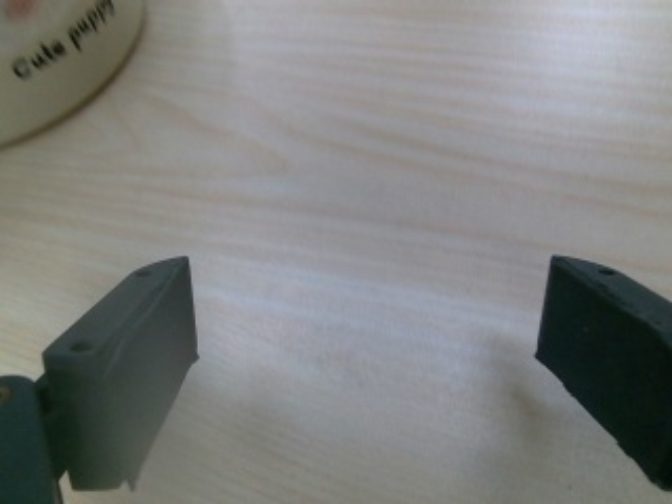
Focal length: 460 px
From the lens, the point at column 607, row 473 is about 0.107 m away.
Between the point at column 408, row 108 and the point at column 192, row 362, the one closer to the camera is the point at column 192, row 362.
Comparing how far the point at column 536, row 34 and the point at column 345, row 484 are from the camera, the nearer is the point at column 345, row 484.
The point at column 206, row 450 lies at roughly 0.116 m from the camera.
